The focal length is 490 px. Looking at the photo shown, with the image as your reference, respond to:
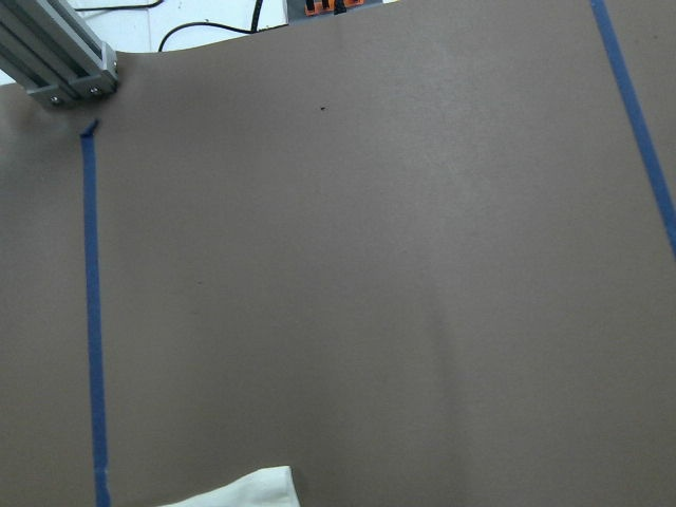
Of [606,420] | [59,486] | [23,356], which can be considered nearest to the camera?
[606,420]

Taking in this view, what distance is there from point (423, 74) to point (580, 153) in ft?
0.415

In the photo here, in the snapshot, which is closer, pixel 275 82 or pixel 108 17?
pixel 275 82

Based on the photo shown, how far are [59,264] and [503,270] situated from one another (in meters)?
0.318

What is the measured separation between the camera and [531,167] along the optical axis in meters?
0.341

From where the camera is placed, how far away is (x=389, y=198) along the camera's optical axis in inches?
13.66

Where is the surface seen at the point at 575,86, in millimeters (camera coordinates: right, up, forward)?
(170, 120, 352)

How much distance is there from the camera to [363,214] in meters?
0.346

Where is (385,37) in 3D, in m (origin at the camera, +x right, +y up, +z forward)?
(0.035, 0.166, 0.378)

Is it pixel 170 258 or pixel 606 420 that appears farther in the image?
pixel 170 258

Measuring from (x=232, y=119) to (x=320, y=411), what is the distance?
224 mm

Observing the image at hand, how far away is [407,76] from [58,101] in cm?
27.2

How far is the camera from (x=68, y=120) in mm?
389

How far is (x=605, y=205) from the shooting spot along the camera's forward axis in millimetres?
330

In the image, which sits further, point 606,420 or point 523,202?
point 523,202

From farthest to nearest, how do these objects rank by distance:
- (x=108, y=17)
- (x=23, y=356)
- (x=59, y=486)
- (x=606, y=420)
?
1. (x=108, y=17)
2. (x=23, y=356)
3. (x=59, y=486)
4. (x=606, y=420)

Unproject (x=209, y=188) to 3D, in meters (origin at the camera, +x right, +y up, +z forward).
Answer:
(-0.096, 0.047, 0.363)

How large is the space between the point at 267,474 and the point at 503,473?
0.145 meters

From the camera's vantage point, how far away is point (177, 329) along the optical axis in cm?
34.0

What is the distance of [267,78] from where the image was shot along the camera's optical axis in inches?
14.96

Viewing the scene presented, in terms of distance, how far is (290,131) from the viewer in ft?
1.206

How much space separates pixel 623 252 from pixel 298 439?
0.245 metres

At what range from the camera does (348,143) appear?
1.182 ft
